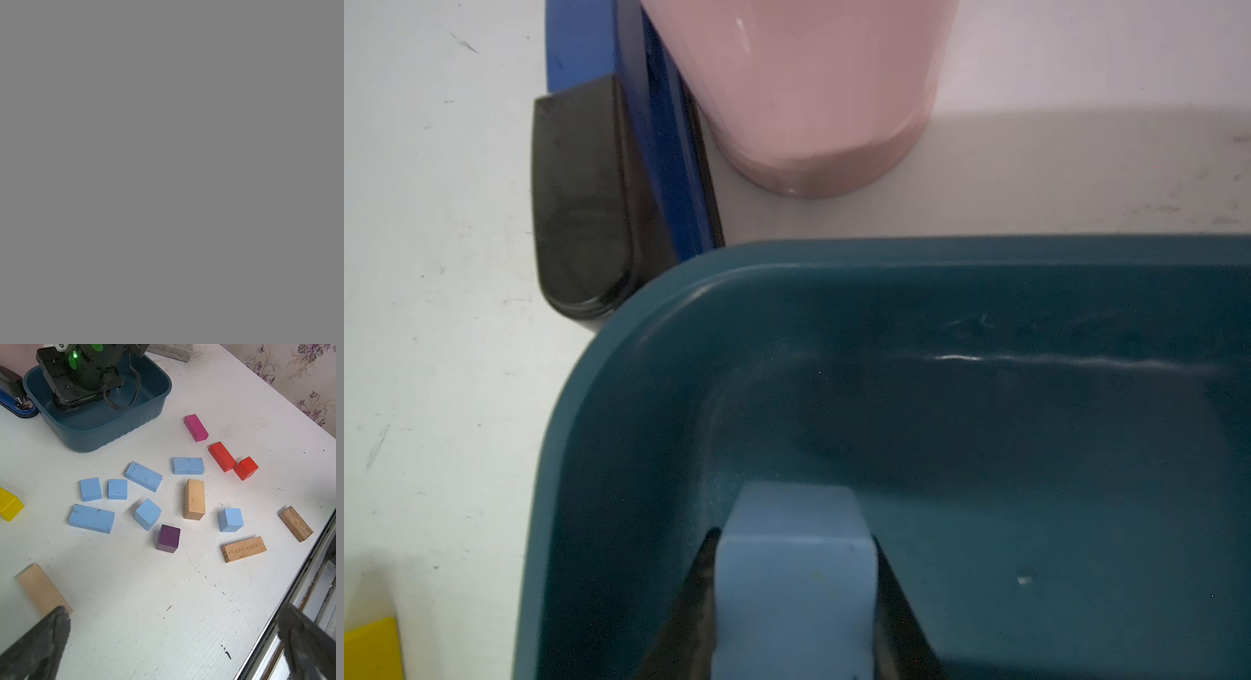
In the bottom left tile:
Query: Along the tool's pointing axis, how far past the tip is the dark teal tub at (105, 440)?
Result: 0.319m
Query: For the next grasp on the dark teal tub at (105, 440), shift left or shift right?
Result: Left
